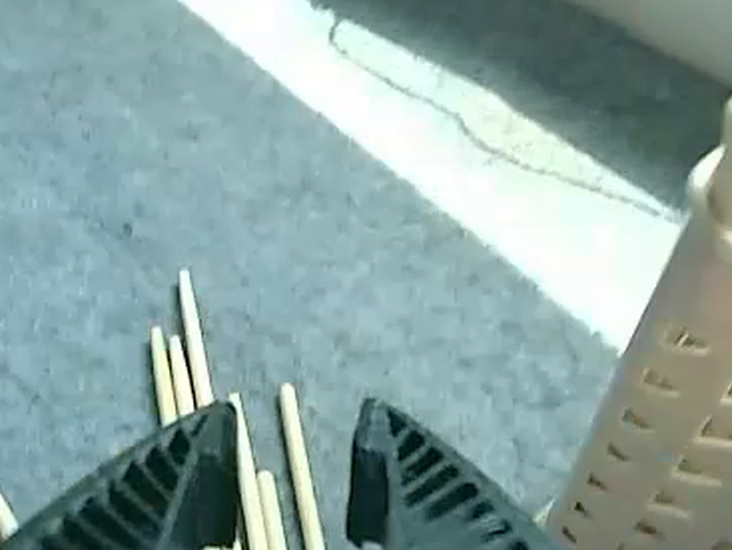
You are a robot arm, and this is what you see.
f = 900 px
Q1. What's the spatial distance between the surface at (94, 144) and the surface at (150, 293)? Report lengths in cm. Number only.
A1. 9

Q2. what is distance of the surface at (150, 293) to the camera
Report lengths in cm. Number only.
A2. 34

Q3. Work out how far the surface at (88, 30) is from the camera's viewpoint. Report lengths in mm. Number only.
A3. 450

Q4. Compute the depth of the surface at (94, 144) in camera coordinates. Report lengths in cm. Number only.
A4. 39

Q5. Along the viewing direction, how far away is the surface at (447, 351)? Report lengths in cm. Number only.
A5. 33

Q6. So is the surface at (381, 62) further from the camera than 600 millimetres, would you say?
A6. No

